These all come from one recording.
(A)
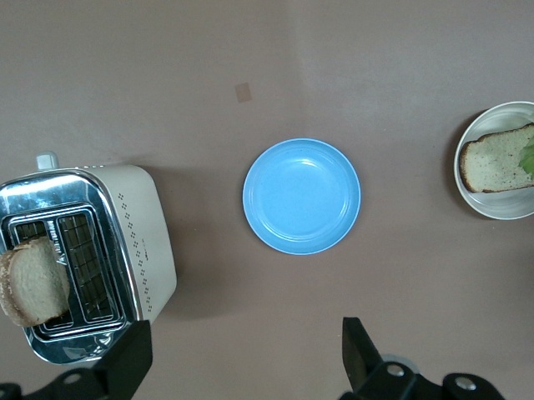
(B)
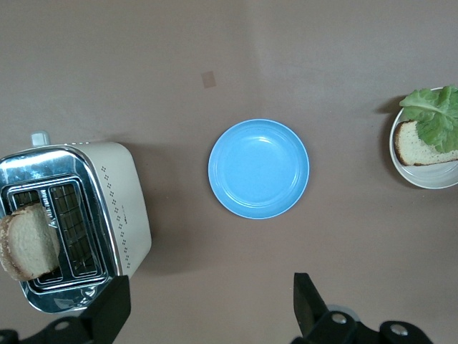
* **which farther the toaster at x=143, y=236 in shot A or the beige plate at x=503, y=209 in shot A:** The beige plate.
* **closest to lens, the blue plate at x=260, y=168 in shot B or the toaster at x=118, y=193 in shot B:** The toaster.
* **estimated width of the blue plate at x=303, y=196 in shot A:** 0.200 m.
